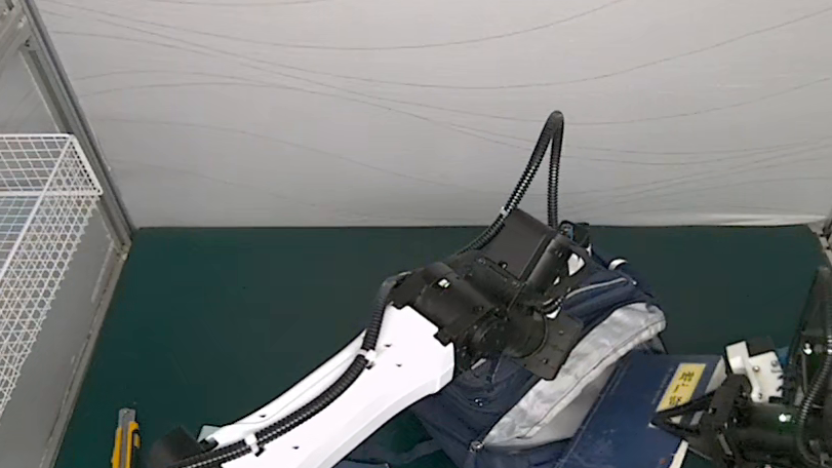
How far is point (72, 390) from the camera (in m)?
1.097
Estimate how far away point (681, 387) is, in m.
0.804
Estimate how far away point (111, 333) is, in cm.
113.5
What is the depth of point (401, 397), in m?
0.542
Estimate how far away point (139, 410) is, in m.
1.014
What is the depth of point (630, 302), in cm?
83.9
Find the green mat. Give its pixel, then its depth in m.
(177, 298), 1.159 m
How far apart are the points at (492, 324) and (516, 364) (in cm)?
17.0
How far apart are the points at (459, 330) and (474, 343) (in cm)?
2.5
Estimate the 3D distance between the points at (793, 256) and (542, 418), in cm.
67.2
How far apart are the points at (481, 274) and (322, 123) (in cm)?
57.7
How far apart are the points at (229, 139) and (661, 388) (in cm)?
72.4
